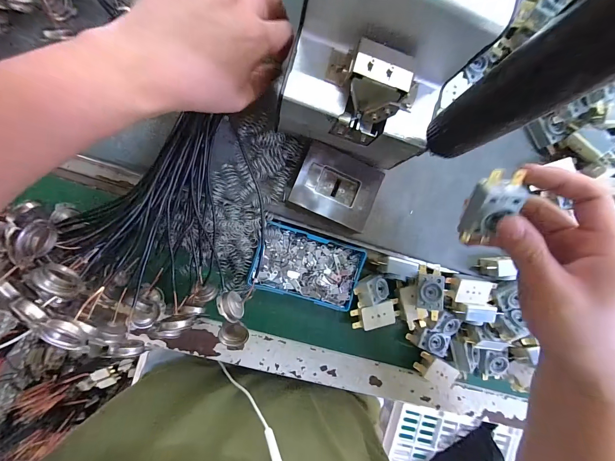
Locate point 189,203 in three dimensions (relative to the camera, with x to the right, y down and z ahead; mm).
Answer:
(-114, -27, 283)

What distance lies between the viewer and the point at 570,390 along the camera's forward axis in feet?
0.698

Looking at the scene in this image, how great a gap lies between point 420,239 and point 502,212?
14.0 cm

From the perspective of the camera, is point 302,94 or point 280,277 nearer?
point 302,94

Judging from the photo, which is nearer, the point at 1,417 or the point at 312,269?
the point at 312,269

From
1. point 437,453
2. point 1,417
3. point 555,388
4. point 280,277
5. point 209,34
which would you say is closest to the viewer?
point 209,34

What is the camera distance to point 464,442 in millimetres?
571

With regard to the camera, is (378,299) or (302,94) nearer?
(302,94)

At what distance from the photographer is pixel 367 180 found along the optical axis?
293 mm

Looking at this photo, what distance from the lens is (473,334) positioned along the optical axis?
0.334 m

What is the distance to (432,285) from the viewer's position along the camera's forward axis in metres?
0.314

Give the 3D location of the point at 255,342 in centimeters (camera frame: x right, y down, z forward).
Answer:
(-5.7, 12.4, 32.5)

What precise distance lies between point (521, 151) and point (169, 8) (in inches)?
15.04

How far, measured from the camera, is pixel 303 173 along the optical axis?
0.282m

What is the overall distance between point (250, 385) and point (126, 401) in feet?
0.400

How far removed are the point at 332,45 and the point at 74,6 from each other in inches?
9.76

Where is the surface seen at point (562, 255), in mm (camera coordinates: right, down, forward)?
(175, 18, 201)

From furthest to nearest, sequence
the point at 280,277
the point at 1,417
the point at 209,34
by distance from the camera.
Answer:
the point at 1,417, the point at 280,277, the point at 209,34

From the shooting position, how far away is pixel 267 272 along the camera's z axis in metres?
0.311

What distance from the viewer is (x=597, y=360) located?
185 millimetres

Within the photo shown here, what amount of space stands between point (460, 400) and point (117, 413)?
0.374 meters

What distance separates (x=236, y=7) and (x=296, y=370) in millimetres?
339

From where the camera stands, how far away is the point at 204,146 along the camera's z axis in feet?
0.906
